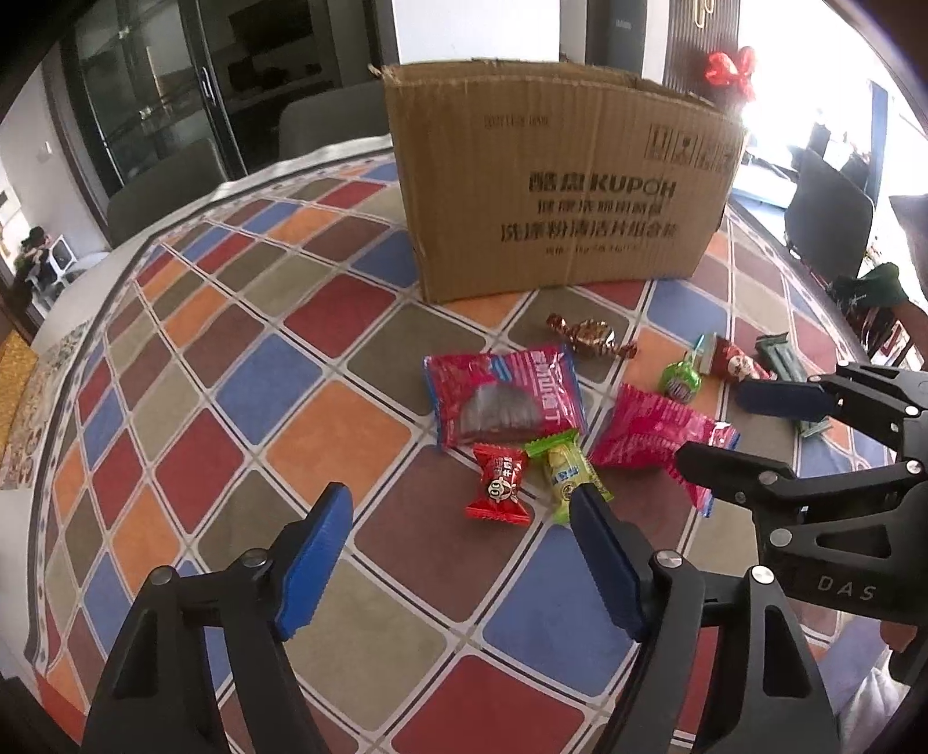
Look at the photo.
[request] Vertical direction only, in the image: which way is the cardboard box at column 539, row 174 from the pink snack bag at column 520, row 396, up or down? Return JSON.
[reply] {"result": "up"}
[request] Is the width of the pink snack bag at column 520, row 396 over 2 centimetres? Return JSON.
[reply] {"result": true}
